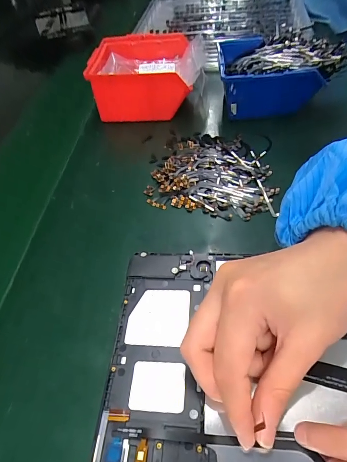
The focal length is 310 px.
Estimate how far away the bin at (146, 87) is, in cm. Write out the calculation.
Edges: (91, 87), (192, 87)
True span ≈ 14.0 cm
Span in pixels = 192 − 91 = 101 px
Distance = focal length × true span ÷ span in pixels = 310 × 14.0 ÷ 101 = 43.0 cm
